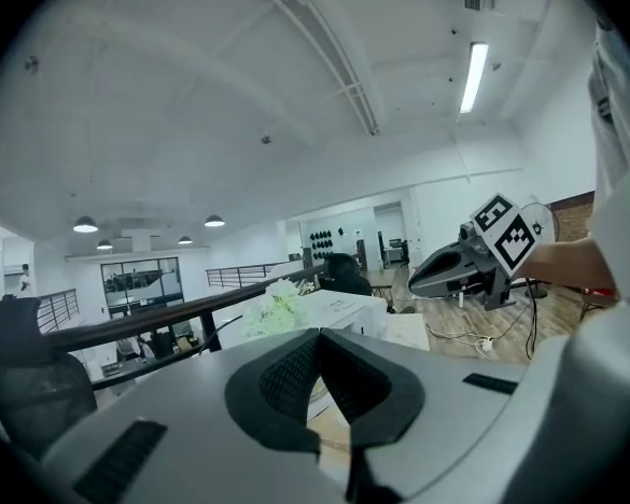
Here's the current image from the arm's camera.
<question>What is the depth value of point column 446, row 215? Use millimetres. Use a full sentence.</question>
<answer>The distance between the lens and point column 446, row 215 is 2537 mm.</answer>
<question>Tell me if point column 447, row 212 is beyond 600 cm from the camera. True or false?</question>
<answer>false</answer>
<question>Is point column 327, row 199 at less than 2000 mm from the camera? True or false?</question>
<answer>false</answer>
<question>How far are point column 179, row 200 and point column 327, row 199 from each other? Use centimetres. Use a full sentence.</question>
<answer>Between point column 179, row 200 and point column 327, row 199, the distance is 439.8 cm.</answer>
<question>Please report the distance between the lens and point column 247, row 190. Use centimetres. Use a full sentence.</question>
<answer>Point column 247, row 190 sits 448.3 cm from the camera.</answer>
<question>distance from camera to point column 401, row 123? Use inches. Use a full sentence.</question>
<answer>The distance between the lens and point column 401, row 123 is 99.9 in.</answer>
